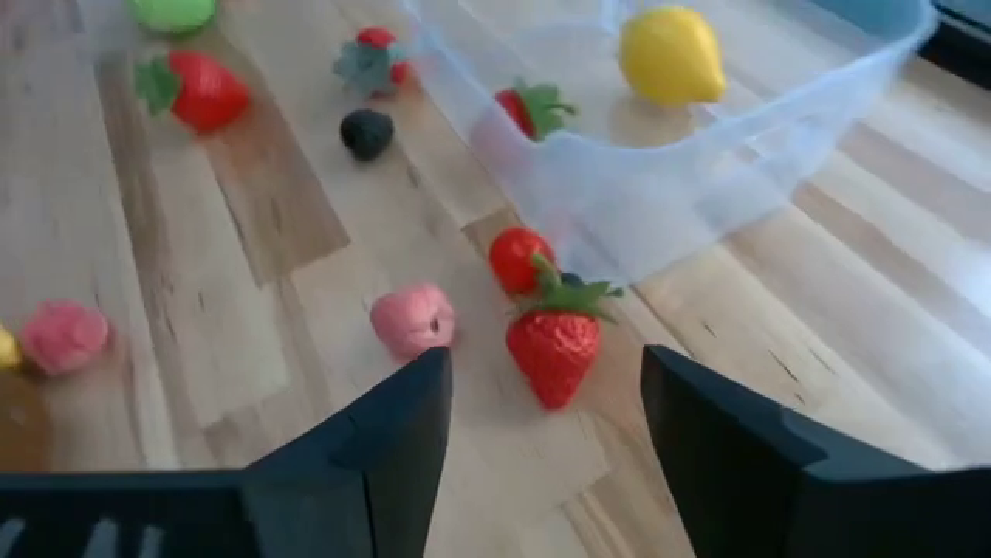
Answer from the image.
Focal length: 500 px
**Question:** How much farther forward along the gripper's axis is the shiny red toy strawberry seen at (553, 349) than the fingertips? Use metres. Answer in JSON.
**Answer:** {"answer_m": 0.054}

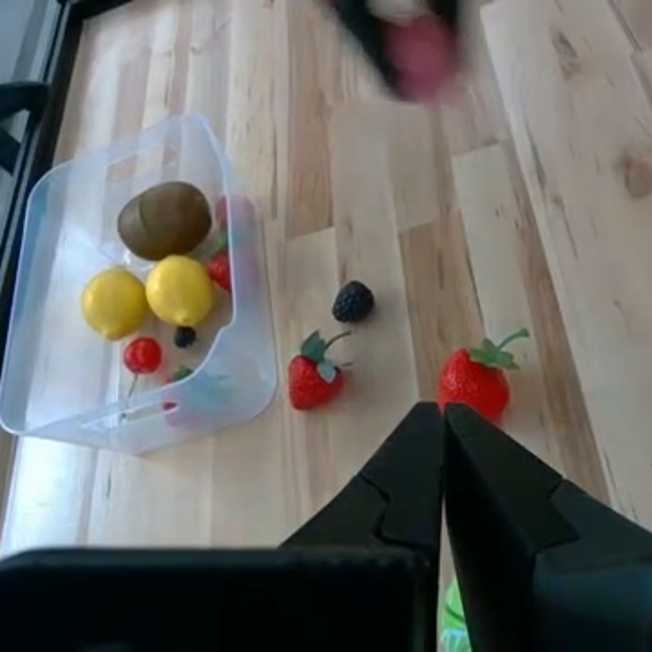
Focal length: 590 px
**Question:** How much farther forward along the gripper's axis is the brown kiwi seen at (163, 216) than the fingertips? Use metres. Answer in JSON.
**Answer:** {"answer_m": 0.296}

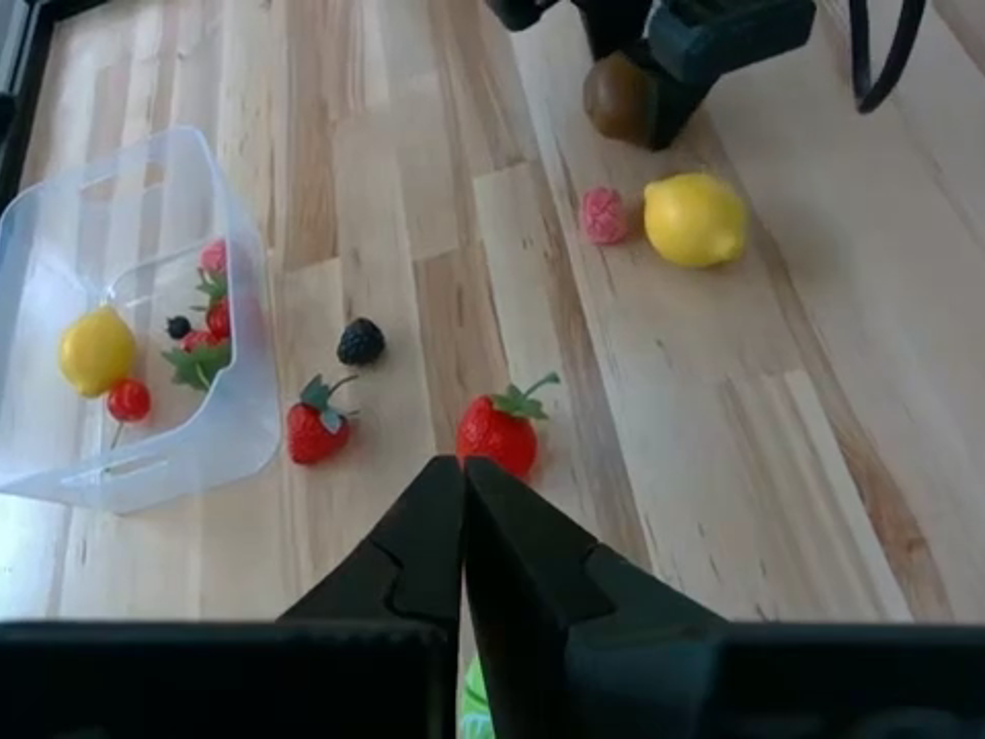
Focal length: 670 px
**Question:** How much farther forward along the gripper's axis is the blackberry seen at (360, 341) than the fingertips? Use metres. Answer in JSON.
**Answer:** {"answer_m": 0.238}

